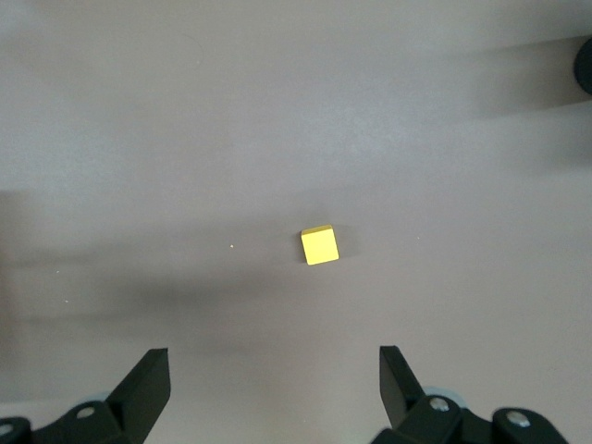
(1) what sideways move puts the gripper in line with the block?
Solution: Probably 4.7 centimetres to the right.
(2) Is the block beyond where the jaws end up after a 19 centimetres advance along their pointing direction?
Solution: yes
